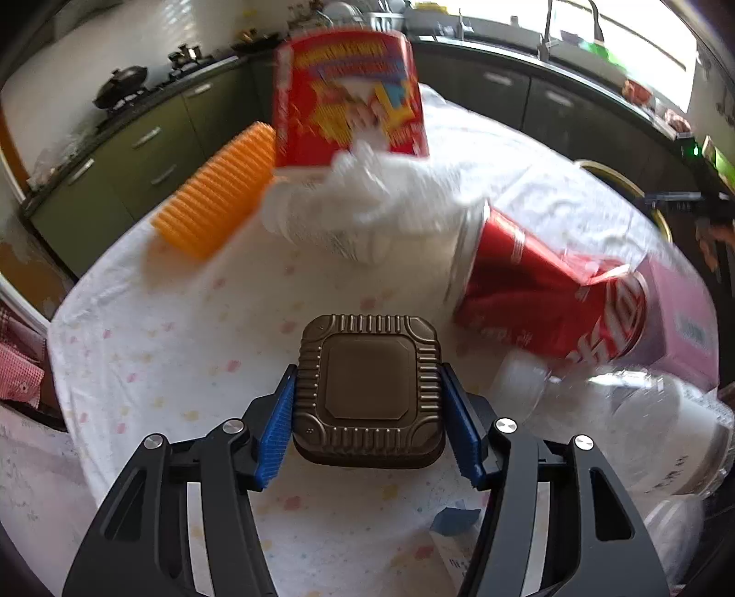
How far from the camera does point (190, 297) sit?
17.8cm

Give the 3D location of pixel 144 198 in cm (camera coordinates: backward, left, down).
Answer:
(-97.4, 105.2, -50.4)

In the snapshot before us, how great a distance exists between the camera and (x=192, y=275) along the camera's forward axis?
190mm

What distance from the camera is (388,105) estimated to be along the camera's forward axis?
15.4 cm

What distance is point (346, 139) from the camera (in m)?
0.16

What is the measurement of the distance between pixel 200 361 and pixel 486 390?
167 mm

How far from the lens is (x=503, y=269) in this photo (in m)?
0.10

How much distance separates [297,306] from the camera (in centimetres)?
17.0

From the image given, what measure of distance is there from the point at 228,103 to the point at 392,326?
1.57 metres

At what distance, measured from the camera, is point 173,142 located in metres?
0.94

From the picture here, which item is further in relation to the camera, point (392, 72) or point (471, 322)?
point (392, 72)

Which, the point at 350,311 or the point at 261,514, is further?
the point at 350,311

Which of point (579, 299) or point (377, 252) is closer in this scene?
point (579, 299)

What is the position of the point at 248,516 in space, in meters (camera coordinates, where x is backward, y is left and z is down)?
(-0.048, 0.027, 0.050)

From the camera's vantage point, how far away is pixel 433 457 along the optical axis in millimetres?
94

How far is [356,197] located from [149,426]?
0.18 metres

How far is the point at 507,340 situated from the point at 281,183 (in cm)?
15.8

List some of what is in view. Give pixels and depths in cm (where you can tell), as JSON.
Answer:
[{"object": "brown ridged square tray", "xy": [367, 391], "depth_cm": 10.6}, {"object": "pink box", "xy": [684, 322]}, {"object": "red instant-noodle cup", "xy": [344, 97], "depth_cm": 14.6}, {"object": "tabletop", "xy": [161, 331], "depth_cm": 16.4}, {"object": "clear plastic bottle", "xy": [643, 427]}, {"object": "crumpled white tissue", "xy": [367, 202], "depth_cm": 12.7}]
